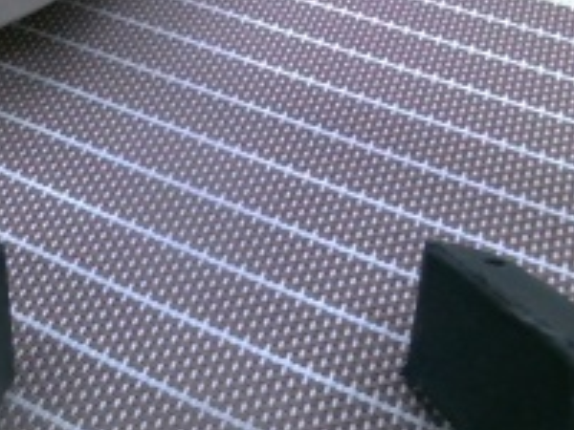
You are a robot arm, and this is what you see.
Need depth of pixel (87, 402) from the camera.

9.8cm

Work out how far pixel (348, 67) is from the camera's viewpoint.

14.9cm

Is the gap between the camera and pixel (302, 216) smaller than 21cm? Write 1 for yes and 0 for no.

1

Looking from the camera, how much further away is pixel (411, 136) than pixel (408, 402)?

3.2cm

